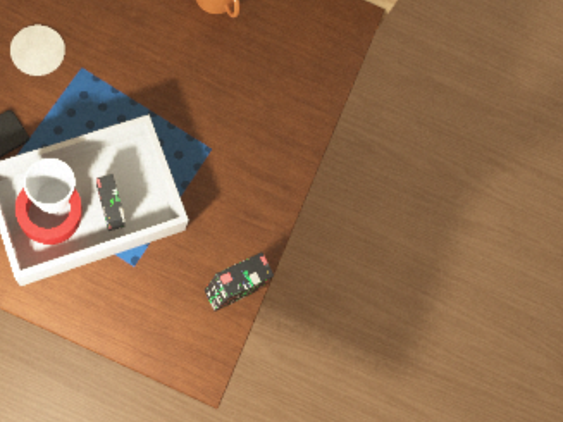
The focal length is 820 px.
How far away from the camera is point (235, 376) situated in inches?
81.43

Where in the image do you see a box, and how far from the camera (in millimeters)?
(238, 281), 1266 millimeters

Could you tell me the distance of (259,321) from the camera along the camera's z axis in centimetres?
211.4

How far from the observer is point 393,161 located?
229.4 centimetres

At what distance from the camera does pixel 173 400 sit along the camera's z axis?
202.4 cm

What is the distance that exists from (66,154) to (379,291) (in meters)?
1.06

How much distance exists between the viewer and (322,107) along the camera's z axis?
61.29 inches

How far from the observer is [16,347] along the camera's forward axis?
197.8cm

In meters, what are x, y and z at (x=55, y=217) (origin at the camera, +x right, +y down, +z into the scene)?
(-0.393, 0.013, 1.405)

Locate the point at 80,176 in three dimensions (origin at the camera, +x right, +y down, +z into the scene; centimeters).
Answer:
(-35.7, -6.1, 143.1)

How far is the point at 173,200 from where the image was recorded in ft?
4.58

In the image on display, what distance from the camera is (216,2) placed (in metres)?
1.52

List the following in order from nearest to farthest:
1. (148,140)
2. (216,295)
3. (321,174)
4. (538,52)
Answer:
(216,295)
(148,140)
(321,174)
(538,52)

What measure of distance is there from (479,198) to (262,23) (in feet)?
3.24

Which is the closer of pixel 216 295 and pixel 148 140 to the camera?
pixel 216 295

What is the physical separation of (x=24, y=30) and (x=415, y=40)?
1266mm

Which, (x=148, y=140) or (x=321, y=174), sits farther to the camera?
(x=321, y=174)

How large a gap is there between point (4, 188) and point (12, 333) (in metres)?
0.70
